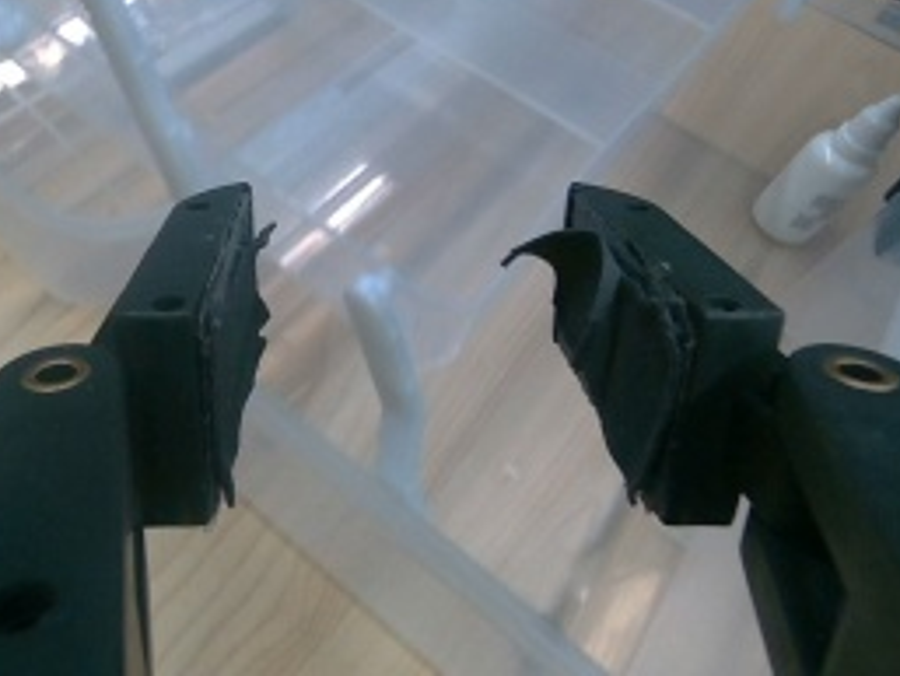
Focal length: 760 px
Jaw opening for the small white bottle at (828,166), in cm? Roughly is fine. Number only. 3
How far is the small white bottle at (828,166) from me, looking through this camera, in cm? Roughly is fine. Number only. 34
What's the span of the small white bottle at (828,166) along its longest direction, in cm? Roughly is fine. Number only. 9
